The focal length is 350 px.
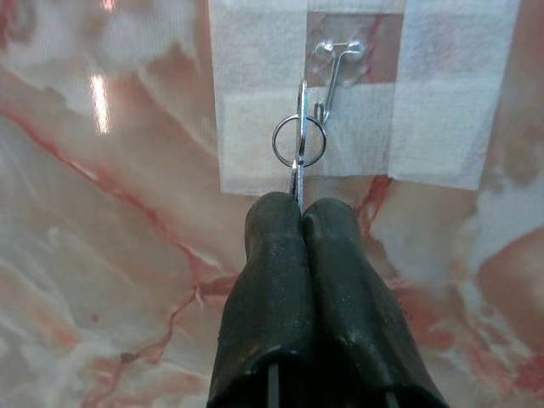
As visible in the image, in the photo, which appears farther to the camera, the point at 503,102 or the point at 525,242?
the point at 525,242

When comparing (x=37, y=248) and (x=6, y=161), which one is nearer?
(x=6, y=161)

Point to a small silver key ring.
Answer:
(299, 140)

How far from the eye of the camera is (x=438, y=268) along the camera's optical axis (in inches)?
5.61

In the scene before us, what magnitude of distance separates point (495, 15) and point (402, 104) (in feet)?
0.113

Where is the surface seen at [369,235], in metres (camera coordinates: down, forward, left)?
(0.013, 0.140, -0.038)

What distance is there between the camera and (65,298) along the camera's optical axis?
18.6 centimetres

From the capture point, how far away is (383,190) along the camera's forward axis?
0.131m

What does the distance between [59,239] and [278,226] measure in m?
0.135

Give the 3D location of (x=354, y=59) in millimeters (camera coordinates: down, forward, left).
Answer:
(-46, 111, -26)

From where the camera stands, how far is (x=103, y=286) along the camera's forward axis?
6.98 inches

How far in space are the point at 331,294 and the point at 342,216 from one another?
0.130 ft

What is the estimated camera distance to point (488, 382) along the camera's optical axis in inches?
6.62

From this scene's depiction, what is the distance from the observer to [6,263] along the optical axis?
181 mm

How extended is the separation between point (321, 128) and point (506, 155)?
0.064 m

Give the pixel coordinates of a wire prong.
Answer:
(336, 59)

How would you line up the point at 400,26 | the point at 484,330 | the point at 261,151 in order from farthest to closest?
the point at 484,330 → the point at 261,151 → the point at 400,26

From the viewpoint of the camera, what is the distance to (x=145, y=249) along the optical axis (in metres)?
0.162

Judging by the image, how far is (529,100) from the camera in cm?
10.9
